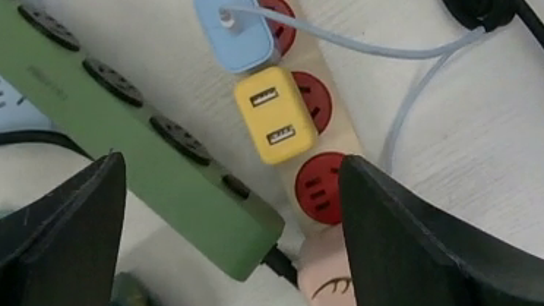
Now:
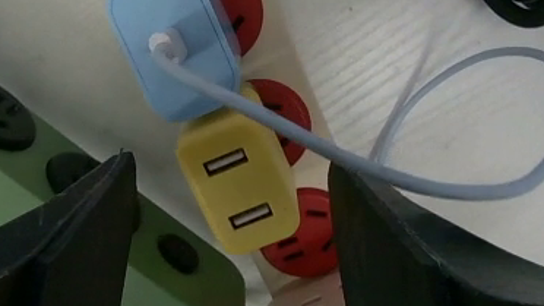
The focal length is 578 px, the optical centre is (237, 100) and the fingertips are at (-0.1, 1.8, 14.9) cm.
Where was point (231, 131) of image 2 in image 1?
[268, 77]
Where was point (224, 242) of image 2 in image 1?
[263, 155]
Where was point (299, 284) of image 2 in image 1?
[325, 229]
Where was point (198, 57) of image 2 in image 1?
[248, 31]
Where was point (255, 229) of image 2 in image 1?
[283, 145]
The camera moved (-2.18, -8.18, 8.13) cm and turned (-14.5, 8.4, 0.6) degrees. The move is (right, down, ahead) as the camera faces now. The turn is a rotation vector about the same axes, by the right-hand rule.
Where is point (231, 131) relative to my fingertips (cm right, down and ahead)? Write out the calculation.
Same point in image 1: (268, 77)
Lens distortion: small
With the camera's turn undone = (268, 77) rotated by (14.5, -8.4, -0.6) degrees = (181, -75)
Shift in y = -75 - 131 = -206 px
Pixels from centre = -75 - 100 = -175 px
Depth = (focal length × move down - pixels from centre × move ahead) / shift = (578 × (-8.18) - (-175) × 8.13) / (-206) = (-4728.04 - (-1422.75)) / (-206) = -3305.29 / (-206) = 16.0 cm
Right of the camera = (x - centre x) × depth / focal length = (231 - 237) × 16.0 / 578 = -0.2 cm
Down from the camera = (y - centre y) × depth / focal length = (131 - 100) × 16.0 / 578 = 0.9 cm
Offset = (right, down, depth) - fingertips = (-0.2, 0.9, 16.0) - (-0.1, 1.8, 14.9) = (-0.1, -0.9, 1.1) cm
Between the fingers? maybe
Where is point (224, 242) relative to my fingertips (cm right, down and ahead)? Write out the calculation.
Same point in image 1: (263, 155)
Lens distortion: small
With the camera's turn undone = (263, 155) rotated by (14.5, -8.4, -0.6) degrees = (177, 8)
Shift in y = 8 - 242 = -234 px
Pixels from centre = 8 - 100 = -92 px
Depth = (focal length × move down - pixels from centre × move ahead) / shift = (578 × (-8.18) - (-92) × 8.13) / (-234) = (-4728.04 - (-747.96)) / (-234) = -3980.08 / (-234) = 17.0 cm
Right of the camera = (x - centre x) × depth / focal length = (224 - 237) × 17.0 / 578 = -0.4 cm
Down from the camera = (y - centre y) × depth / focal length = (242 - 100) × 17.0 / 578 = 4.2 cm
Offset = (right, down, depth) - fingertips = (-0.4, 4.2, 17.0) - (-0.1, 1.8, 14.9) = (-0.3, 2.4, 2.1) cm
Between the fingers? no
